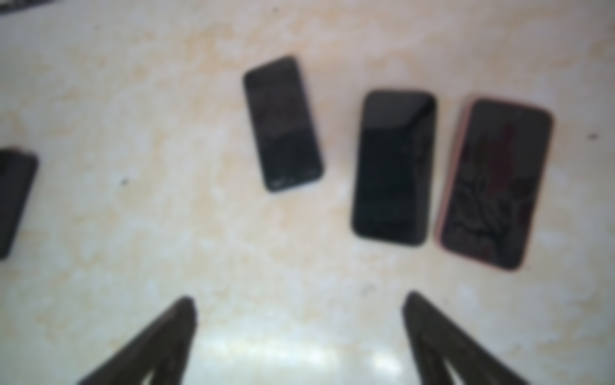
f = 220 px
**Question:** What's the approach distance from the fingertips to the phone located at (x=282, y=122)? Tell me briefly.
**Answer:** Something like 0.194 meters.

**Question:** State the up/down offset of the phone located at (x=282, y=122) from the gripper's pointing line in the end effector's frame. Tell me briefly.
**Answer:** 0.032 meters up in the wrist view.

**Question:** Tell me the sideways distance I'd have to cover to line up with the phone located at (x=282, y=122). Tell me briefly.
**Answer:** Estimate: 0.014 meters to the left.

